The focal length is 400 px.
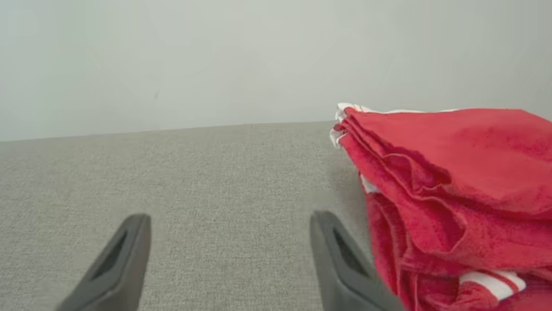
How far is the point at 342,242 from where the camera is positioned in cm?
10.1

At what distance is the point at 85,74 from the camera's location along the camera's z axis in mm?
615

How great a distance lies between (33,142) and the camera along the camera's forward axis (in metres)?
0.47

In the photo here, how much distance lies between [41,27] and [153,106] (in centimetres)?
19.0

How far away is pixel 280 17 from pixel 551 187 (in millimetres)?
461

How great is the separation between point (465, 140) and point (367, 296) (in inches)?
8.21

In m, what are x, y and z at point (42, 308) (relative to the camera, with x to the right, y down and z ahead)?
(-0.141, 0.092, 0.222)

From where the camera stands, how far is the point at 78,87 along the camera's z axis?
623 millimetres

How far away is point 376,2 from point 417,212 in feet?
1.49

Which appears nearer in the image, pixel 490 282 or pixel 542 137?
pixel 490 282

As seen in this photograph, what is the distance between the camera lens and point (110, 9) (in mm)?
582

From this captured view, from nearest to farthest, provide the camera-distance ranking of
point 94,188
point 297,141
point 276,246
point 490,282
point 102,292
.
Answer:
point 102,292, point 490,282, point 276,246, point 94,188, point 297,141

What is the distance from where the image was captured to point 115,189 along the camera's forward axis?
1.104 ft

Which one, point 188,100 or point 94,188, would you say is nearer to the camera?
point 94,188

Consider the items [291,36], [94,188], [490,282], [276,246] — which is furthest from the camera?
[291,36]

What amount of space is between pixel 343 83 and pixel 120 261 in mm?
581

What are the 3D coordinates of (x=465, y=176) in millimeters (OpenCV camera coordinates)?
(92, 11, 203)

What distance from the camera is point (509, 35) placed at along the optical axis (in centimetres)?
61.8

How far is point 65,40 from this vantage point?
59.5cm

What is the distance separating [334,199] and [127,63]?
434 millimetres

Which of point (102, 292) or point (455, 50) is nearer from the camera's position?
point (102, 292)

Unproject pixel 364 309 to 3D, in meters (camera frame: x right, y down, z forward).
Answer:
(0.018, 0.031, 0.079)

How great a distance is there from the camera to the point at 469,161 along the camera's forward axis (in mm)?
233
